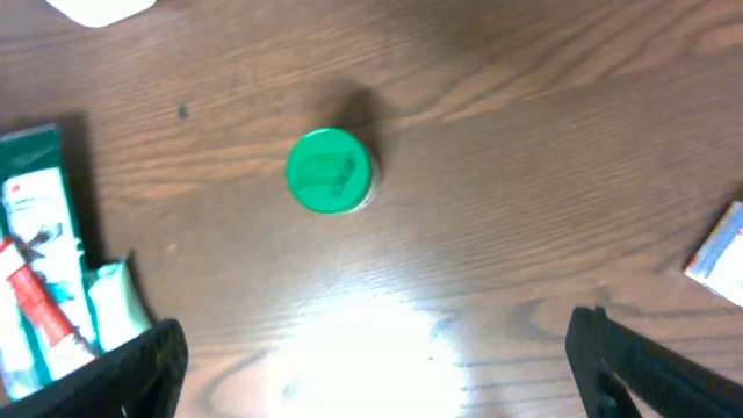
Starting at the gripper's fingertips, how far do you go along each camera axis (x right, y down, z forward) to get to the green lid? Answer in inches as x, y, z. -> (-1.2, -2.6, 7.5)
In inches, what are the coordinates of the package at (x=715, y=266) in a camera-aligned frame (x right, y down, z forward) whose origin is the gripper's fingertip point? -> (11.2, 0.5, 8.3)
